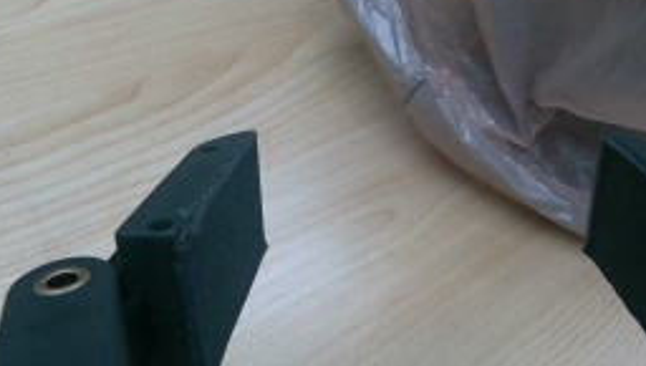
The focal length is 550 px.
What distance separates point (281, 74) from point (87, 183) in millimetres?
107

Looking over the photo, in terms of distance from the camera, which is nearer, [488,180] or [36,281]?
[36,281]

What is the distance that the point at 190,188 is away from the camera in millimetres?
86

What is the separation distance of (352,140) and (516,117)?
75 millimetres

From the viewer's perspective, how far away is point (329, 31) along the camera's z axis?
0.316 m

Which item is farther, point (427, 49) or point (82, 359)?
point (427, 49)

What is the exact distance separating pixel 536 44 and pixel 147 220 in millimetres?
190

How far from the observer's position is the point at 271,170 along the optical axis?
238 millimetres

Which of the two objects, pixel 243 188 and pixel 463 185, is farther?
pixel 463 185

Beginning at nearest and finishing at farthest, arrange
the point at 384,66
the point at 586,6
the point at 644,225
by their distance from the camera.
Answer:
the point at 644,225 < the point at 586,6 < the point at 384,66

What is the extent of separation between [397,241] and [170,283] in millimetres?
150

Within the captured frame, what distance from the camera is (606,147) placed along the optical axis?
94 mm

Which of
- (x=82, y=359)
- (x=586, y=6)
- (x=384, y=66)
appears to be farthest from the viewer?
(x=384, y=66)

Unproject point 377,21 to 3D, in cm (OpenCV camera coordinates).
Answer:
(2.5, -7.3, 24.2)

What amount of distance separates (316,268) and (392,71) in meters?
0.094

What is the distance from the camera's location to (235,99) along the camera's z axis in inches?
10.53

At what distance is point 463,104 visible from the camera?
23.1cm

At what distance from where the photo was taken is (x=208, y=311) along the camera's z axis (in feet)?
0.269

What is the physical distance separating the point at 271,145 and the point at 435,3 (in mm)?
97

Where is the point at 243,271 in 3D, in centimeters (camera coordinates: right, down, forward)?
(-1.3, 1.5, 9.8)

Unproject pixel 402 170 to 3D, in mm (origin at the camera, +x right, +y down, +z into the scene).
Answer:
(36, -6, 243)

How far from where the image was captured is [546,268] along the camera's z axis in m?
0.210

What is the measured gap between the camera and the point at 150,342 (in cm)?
7.8
